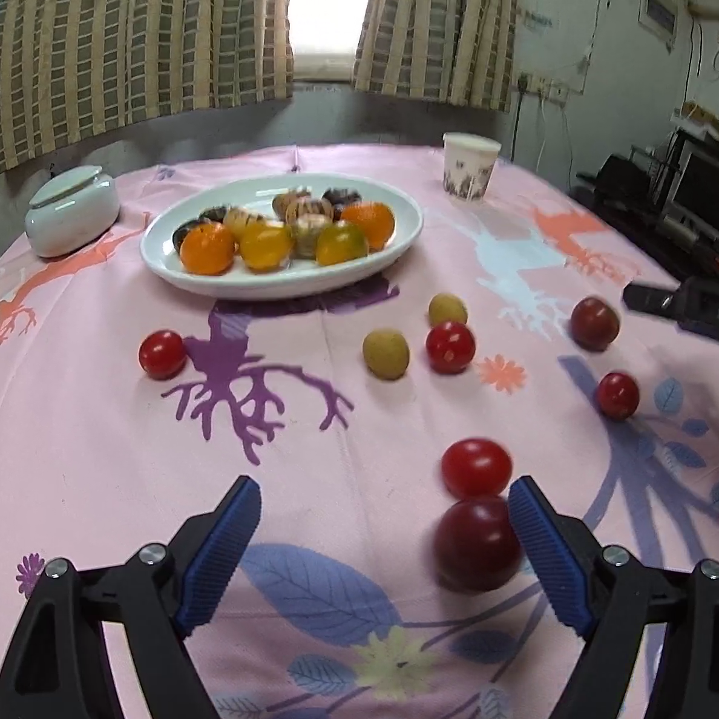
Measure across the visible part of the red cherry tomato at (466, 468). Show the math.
Real size ≈ 3.3 cm
Opposite edges: (440, 473), (512, 462)
Apparent size = √((512 − 440)² + (473 − 462)²) = 73 px
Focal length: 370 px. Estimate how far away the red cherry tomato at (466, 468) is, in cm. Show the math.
Depth = focal length × real size / apparent size = 370 × 3.3 / 73 = 16.7 cm
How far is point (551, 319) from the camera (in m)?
0.271
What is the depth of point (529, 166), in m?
1.075
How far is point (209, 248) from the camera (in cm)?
24.7
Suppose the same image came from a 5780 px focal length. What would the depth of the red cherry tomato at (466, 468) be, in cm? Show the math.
Depth = focal length × real size / apparent size = 5780 × 3.3 / 73 = 261.3 cm
